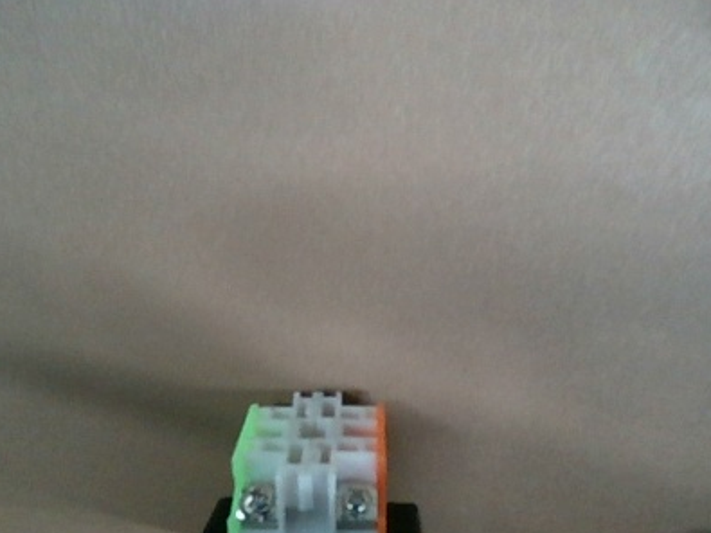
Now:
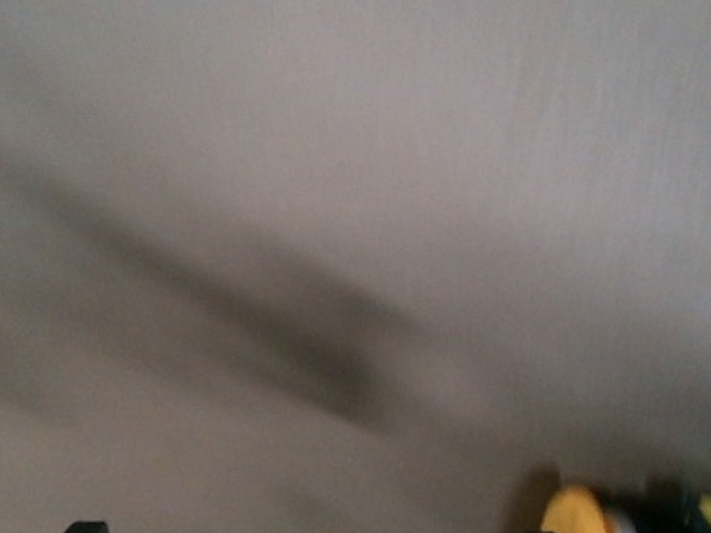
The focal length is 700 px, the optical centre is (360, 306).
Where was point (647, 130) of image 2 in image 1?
[594, 120]
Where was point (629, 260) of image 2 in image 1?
[615, 284]
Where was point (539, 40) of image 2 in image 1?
[423, 43]
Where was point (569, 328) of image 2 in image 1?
[562, 384]
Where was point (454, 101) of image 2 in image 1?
[338, 145]
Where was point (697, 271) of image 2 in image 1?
[708, 277]
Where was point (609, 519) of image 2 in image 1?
out of view
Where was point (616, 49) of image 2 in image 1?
[526, 29]
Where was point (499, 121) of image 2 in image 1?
[401, 155]
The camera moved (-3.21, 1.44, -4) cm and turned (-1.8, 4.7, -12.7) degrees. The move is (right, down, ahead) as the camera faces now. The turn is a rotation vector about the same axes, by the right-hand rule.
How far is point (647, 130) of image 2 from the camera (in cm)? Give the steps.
Same point in image 1: (594, 120)
Lens distortion: small
With the camera's turn undone = (594, 120) rotated by (1.8, -4.7, 12.7) degrees = (570, 150)
Disparity in x = 570 - 647 = -77 px
Pixels from centre = 570 - 360 = 210 px
Depth = (focal length * move right - pixels from centre * move ahead) / disparity = (700 * (-3.21) - 210 * (-4)) / (-77) = (-2247 - (-840)) / (-77) = -1407 / (-77) = 18.3 cm
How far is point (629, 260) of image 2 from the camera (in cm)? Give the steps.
Same point in image 1: (615, 284)
Lens distortion: small
With the camera's turn undone = (615, 284) rotated by (1.8, -4.7, 12.7) degrees = (553, 312)
Disparity in x = 553 - 629 = -76 px
Pixels from centre = 553 - 360 = 193 px
Depth = (focal length * move right - pixels from centre * move ahead) / disparity = (700 * (-3.21) - 193 * (-4)) / (-76) = (-2247 - (-772)) / (-76) = -1475 / (-76) = 19.4 cm
